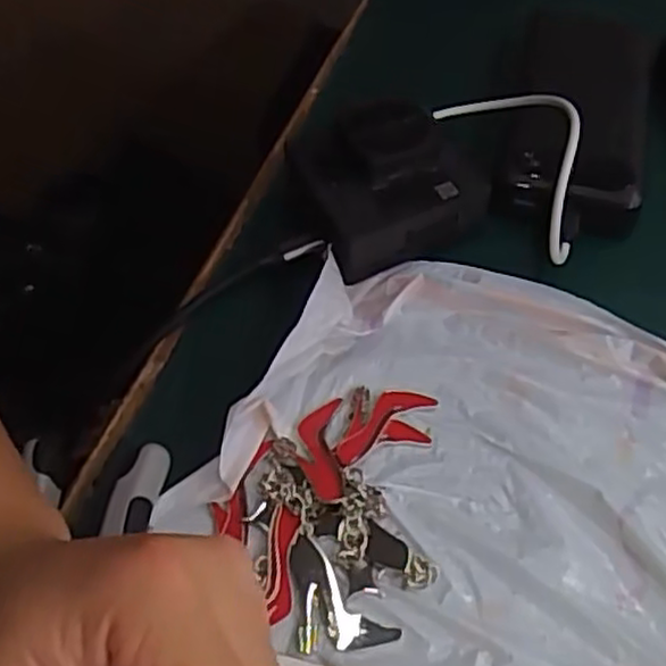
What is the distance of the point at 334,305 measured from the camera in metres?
0.313

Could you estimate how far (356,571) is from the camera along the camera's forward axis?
0.924ft

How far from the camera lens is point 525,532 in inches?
11.20

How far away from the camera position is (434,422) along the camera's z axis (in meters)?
0.314

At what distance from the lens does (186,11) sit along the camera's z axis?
0.898 metres

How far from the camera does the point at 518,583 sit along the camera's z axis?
10.88 inches

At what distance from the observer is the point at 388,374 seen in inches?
12.80

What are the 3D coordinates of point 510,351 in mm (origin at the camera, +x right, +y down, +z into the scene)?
(78, 7, 332)

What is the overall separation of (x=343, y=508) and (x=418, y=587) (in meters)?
0.038

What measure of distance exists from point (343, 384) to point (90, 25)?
0.813m

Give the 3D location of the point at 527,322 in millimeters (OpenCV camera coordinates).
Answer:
(87, -6, 336)

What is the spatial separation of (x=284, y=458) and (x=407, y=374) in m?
0.062

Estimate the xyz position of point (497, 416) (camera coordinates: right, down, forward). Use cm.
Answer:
(6.8, 3.3, 31.4)

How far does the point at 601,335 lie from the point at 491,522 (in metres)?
0.095

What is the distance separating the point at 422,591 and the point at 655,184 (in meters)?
0.287

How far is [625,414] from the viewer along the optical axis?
307 millimetres

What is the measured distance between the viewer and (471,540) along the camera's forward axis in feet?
0.939

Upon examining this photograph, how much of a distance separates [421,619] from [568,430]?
0.095 m
